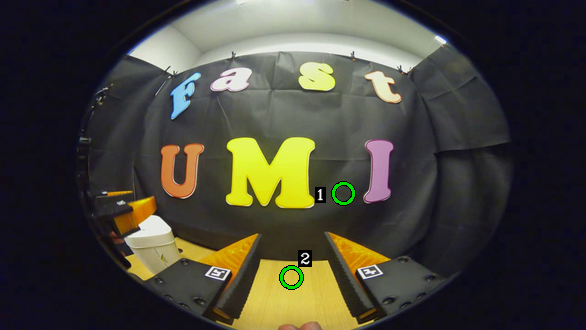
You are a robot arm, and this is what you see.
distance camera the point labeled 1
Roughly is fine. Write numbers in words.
Five hundred fifty-three millimetres.
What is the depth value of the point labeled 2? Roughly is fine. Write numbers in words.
Four hundred seventy-seven millimetres.
